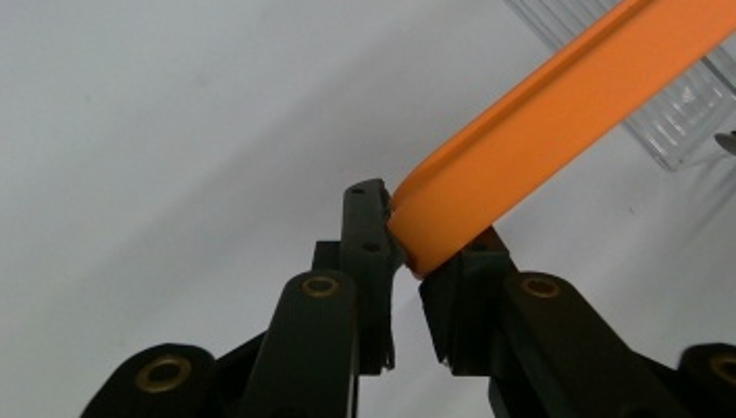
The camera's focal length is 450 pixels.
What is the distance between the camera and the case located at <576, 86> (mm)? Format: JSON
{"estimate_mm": 82}

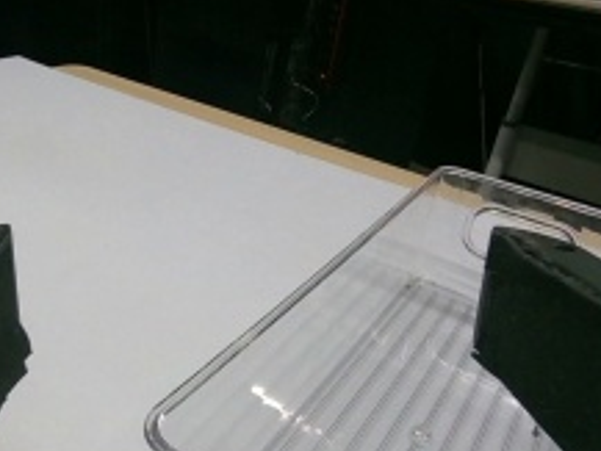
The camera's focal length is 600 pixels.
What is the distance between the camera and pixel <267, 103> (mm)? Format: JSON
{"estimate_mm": 1889}

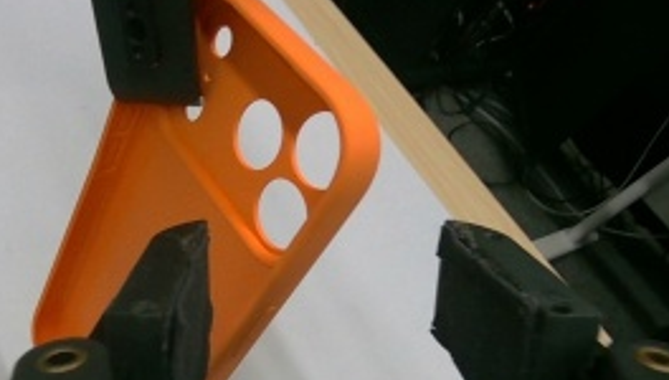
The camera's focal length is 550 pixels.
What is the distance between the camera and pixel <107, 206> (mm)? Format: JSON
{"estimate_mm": 171}

